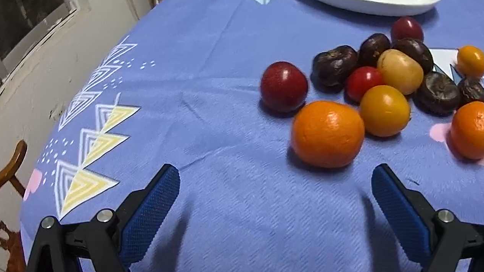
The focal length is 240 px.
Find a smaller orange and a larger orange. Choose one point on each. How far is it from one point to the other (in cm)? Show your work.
Smaller orange: pixel (471, 61), depth ≈ 17.9 cm
Larger orange: pixel (327, 132), depth ≈ 12.6 cm
Offset in the image plane ≈ 18.8 cm
Depth offset = 17.9 - 12.6 = 5.3 cm
Total distance = √(offset in the image plane² + depth offset²) = √(18.8² + 5.3²) = 19.5 cm
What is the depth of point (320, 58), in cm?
19.9
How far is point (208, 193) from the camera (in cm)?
14.2
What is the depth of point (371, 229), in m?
0.11
